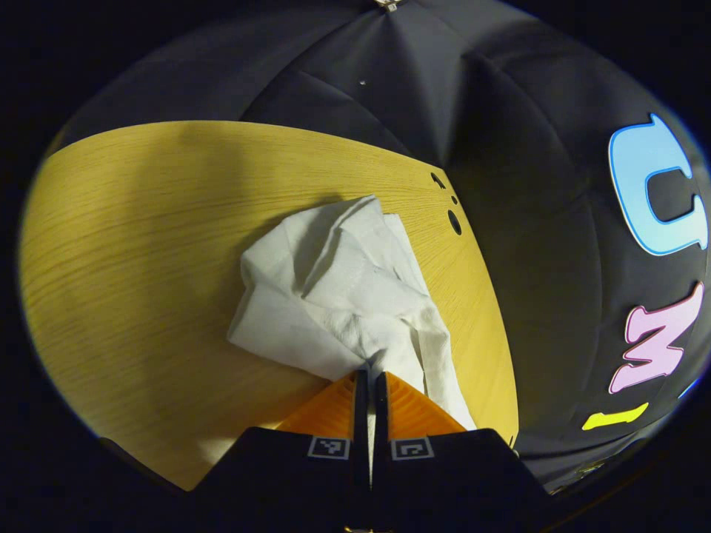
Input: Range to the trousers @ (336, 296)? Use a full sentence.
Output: The scene depth at the trousers @ (336, 296) is 0.139 m.
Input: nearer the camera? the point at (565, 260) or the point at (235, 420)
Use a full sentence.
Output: Between the point at (565, 260) and the point at (235, 420), the one that comes first in depth is the point at (235, 420).
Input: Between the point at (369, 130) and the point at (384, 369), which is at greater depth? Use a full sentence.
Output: Of the pair the point at (369, 130) and the point at (384, 369), the one farther out is the point at (369, 130).
